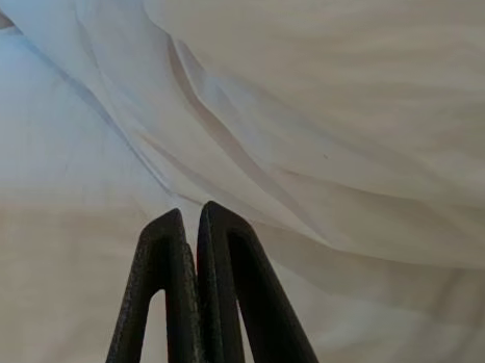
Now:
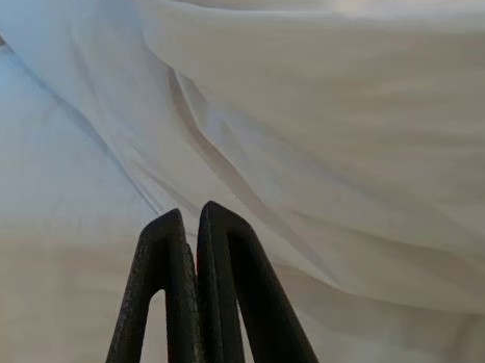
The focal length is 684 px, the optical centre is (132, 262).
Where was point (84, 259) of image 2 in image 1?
[89, 224]
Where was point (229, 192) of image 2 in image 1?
[225, 156]
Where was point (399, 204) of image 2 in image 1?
[380, 156]
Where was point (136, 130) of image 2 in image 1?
[138, 99]
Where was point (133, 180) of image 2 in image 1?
[134, 148]
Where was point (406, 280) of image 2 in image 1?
[390, 234]
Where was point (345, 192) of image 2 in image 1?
[331, 148]
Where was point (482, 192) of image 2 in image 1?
[454, 141]
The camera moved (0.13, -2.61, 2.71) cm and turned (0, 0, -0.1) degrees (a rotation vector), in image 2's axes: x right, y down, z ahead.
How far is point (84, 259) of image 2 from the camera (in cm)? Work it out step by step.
Match in image 1: (89, 224)
Lens distortion: small
With the camera's turn undone = (89, 224) rotated by (0, 0, 0.1) degrees = (89, 224)
Shift in y = 224 − 259 = -35 px
Pixels from centre = 224 − 262 = -38 px
Depth = (focal length × move down − pixels from centre × move ahead) / shift = (684 × (-2.61) − (-38) × 2.71) / (-35) = (-1785.24 − (-102.98)) / (-35) = -1682.26 / (-35) = 48.1 cm
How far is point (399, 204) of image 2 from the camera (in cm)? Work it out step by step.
Match in image 1: (380, 156)
Lens distortion: small
With the camera's turn undone = (380, 156) rotated by (0, 0, 0.1) degrees = (380, 156)
Shift in y = 156 − 204 = -48 px
Pixels from centre = 156 − 262 = -106 px
Depth = (focal length × move down − pixels from centre × move ahead) / shift = (684 × (-2.61) − (-106) × 2.71) / (-48) = (-1785.24 − (-287.26)) / (-48) = -1497.98 / (-48) = 31.2 cm
